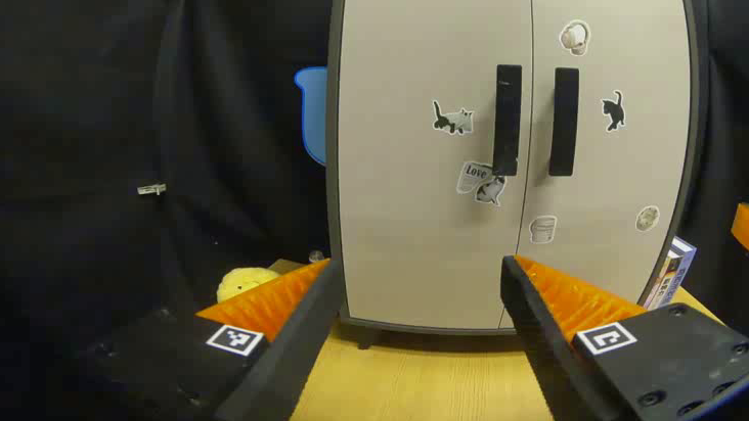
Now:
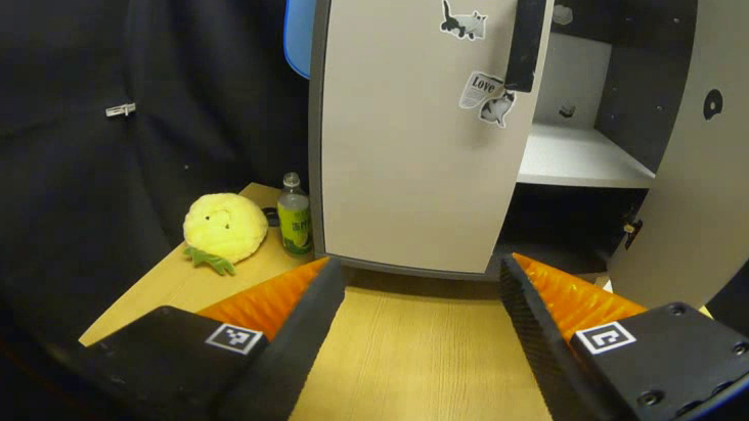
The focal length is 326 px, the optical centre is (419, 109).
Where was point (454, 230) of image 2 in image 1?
[465, 292]
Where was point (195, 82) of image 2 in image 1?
[221, 164]
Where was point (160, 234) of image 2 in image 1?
[192, 299]
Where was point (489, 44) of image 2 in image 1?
[477, 136]
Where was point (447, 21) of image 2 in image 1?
[439, 120]
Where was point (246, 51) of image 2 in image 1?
[267, 137]
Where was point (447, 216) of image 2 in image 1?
[458, 283]
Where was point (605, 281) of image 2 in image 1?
hidden
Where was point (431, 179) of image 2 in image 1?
[440, 252]
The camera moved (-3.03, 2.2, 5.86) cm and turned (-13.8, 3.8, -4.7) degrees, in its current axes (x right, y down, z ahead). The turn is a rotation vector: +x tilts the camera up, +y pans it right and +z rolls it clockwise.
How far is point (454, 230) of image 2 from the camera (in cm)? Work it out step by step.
Match in image 1: (465, 292)
Lens distortion: too large to triangulate
Estimated depth: about 43.9 cm
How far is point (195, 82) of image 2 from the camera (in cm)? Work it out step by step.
Match in image 1: (221, 164)
Lens distortion: too large to triangulate
Estimated depth: about 76.8 cm
